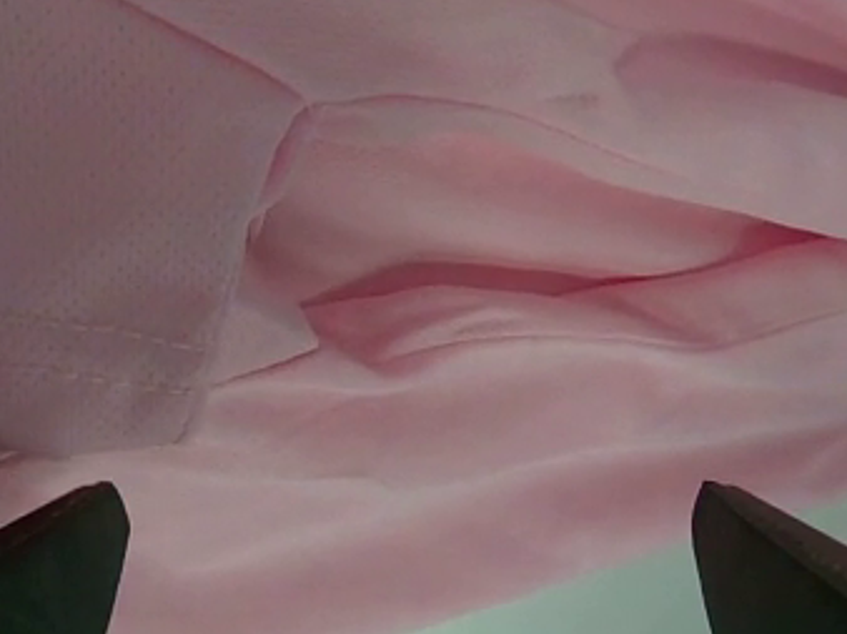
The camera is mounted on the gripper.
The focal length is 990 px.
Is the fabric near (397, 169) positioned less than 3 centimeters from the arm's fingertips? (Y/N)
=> N
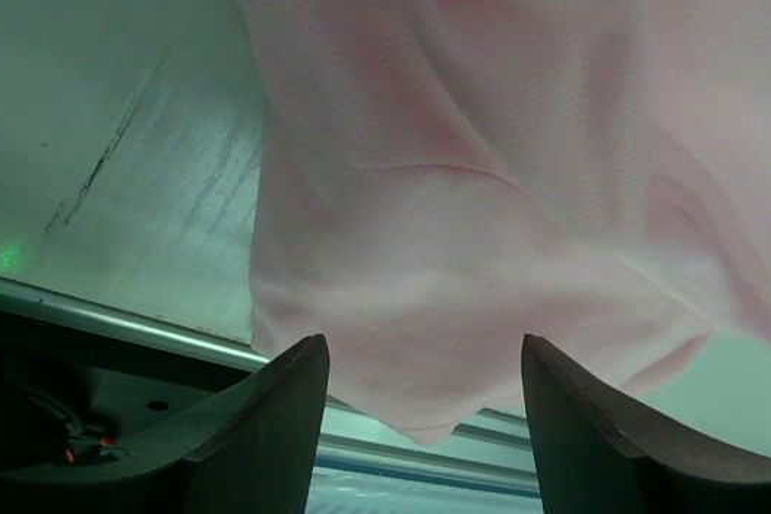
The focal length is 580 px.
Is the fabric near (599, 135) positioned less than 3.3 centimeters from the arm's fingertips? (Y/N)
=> N
